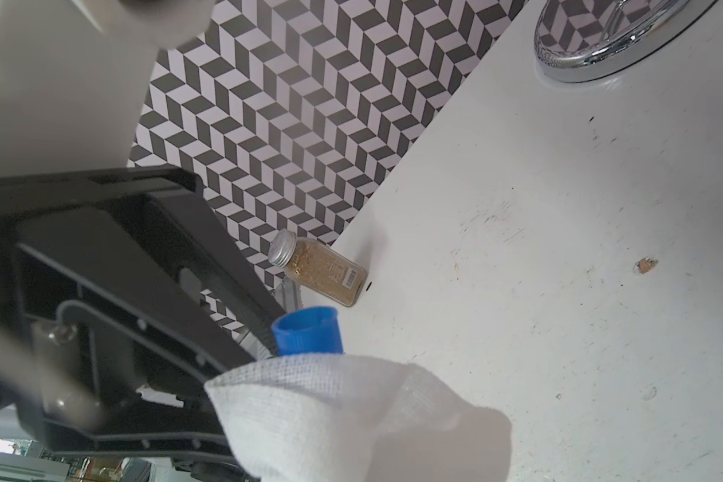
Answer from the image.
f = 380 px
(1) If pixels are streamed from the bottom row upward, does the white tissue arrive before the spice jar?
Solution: yes
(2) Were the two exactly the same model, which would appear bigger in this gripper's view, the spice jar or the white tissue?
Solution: the white tissue
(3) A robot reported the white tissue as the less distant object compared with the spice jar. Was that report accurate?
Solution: yes
